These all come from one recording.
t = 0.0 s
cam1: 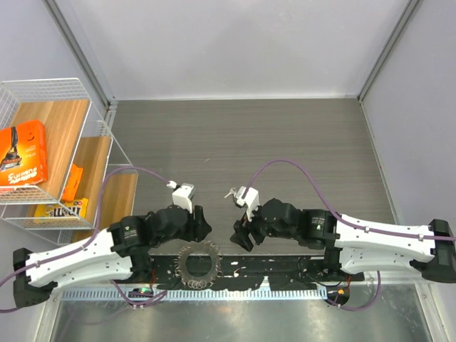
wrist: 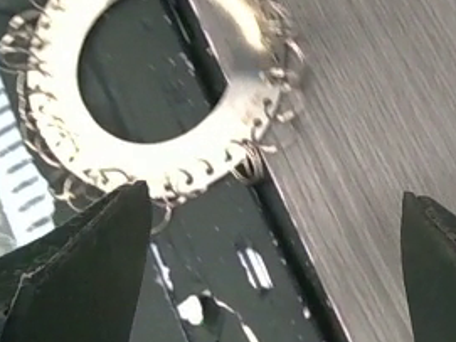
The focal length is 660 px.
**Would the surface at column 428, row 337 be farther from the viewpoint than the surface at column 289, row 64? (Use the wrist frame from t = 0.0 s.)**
No

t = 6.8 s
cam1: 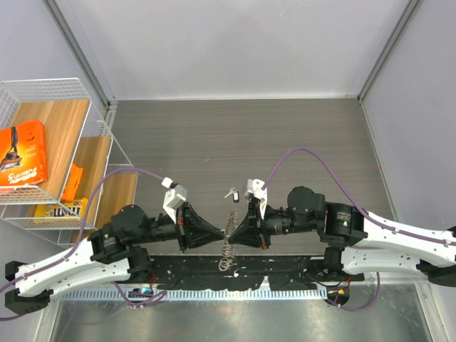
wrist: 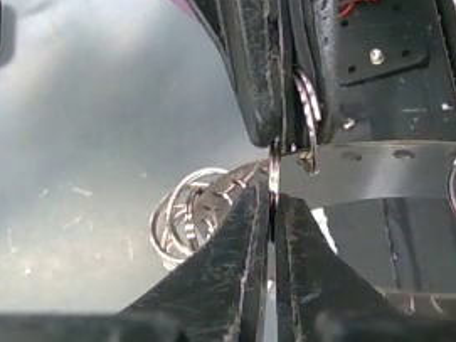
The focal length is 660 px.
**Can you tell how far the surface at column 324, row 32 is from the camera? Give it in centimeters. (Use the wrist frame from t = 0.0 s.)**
32.3 centimetres

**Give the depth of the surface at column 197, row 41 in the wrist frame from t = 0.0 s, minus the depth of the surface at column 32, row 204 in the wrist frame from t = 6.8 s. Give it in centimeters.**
-23.4 centimetres

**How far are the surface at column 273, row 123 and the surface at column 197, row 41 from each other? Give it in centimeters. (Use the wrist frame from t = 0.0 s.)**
6.1 centimetres

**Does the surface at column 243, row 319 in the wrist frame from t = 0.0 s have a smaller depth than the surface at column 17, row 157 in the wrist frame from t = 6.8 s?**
Yes

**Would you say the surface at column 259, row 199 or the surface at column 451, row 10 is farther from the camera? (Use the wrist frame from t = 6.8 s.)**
The surface at column 451, row 10

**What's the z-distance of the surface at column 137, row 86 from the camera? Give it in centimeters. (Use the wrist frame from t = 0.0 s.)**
35.0 centimetres

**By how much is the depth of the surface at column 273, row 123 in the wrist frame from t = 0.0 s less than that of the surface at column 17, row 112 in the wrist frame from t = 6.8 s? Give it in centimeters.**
30.2 centimetres

